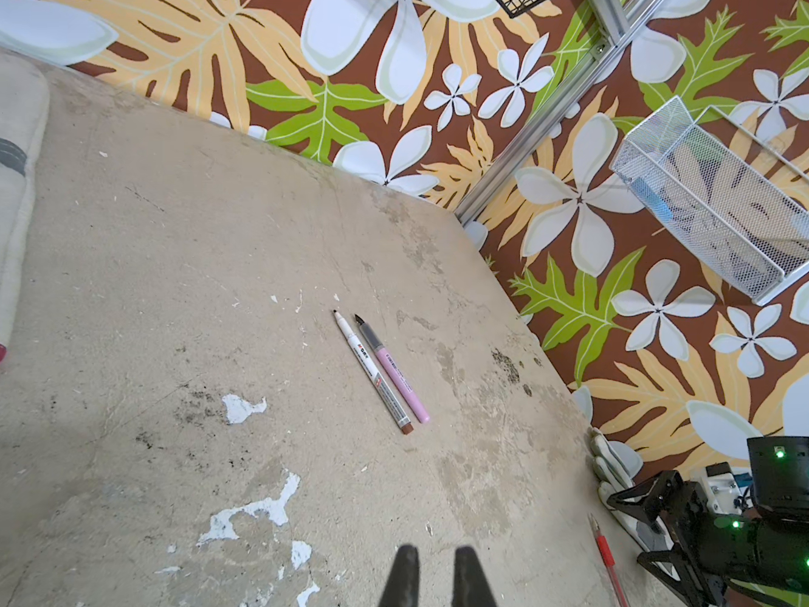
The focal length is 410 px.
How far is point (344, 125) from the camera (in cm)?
58.2
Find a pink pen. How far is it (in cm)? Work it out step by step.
Pixel: (378, 348)
Edge pixels: (356, 315), (427, 421)
Size in the image = √((427 − 356)² + (421 − 315)²) = 128 px
Actual size ≈ 12.1 cm
Depth = focal length × actual size / size in the image = 410 × 12.1 / 128 = 38.8 cm
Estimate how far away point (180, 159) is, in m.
0.382
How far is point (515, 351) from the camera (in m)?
0.635
